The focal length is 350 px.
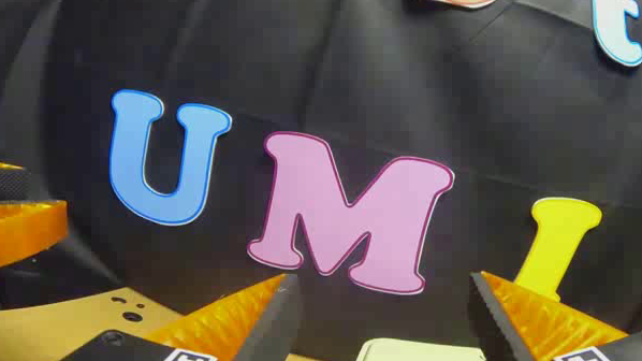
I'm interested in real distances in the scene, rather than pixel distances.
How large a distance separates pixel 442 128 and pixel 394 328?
48.2cm

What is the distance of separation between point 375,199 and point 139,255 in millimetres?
619

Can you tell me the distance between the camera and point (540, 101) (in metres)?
0.532

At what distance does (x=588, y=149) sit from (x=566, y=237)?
0.204 metres

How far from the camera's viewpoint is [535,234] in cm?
55.5

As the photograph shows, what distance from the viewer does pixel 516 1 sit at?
1.743 feet

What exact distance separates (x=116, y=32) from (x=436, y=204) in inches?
32.78

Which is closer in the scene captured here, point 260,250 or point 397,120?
point 397,120

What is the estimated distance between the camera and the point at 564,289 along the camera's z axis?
556 millimetres

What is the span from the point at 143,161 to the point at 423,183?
57.8 cm

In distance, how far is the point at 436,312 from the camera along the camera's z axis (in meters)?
0.632

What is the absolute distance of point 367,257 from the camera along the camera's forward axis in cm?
63.7

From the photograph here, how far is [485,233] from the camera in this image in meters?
0.581

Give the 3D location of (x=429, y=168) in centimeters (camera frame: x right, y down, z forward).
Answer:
(19.4, -2.3, 59.1)

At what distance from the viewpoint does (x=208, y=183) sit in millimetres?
678

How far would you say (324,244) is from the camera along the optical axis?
2.140 ft

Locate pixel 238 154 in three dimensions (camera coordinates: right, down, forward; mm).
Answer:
(-163, -54, 661)

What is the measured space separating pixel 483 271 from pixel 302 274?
1.170 feet

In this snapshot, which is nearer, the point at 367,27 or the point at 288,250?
the point at 367,27

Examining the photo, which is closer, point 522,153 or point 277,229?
point 522,153

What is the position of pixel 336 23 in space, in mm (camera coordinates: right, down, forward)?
(21, -347, 608)
